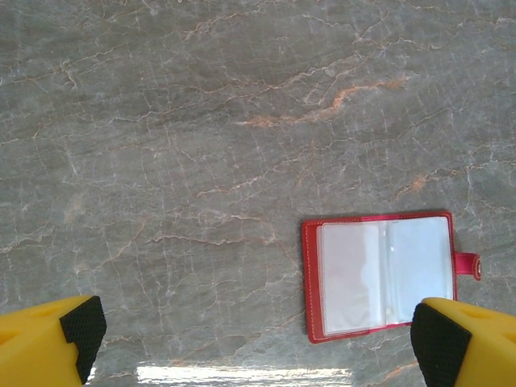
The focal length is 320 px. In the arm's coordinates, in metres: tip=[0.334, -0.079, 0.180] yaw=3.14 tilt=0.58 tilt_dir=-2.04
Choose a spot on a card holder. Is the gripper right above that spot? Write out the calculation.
Card holder: pixel (379, 275)
Where the gripper would land: (202, 250)
Offset right in the image: about 0.156 m
Offset up in the image: about -0.030 m
Image right, in the arm's axes = (cos(yaw), sin(yaw)) = (cos(3.14), sin(3.14)) = (-1.000, 0.002)
Image up, in the arm's axes = (-sin(yaw), cos(yaw)) = (-0.002, -1.000)
Move = offset right * image right + offset up * image up = 0.156 * (-1.000, 0.002) + (-0.030) * (-0.002, -1.000) = (-0.156, 0.030) m
Goal = tip + move = (0.334, -0.079) + (-0.156, 0.030) = (0.178, -0.049) m
Distance to move = sqrt((-0.156)^2 + 0.030^2) = 0.159 m
Lined up (within 0.02 m)? 0.159 >= 0.02, so no
